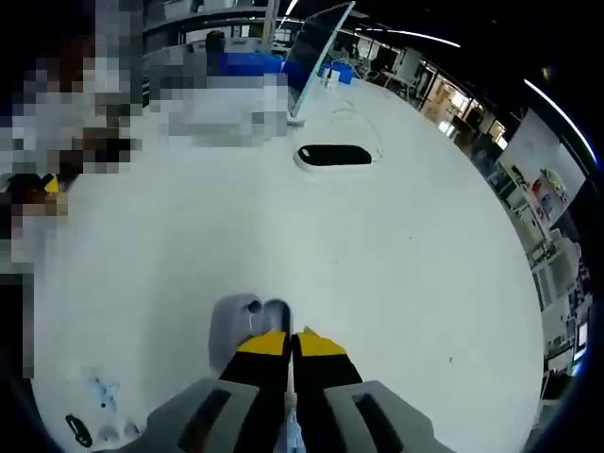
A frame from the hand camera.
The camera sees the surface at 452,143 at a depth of 22.0 in.
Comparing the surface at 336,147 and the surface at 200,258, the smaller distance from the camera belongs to the surface at 200,258.
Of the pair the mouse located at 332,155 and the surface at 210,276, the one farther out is the mouse located at 332,155.
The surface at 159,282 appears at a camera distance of 5.7 in.
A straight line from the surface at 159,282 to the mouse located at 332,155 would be 10.3 in long.
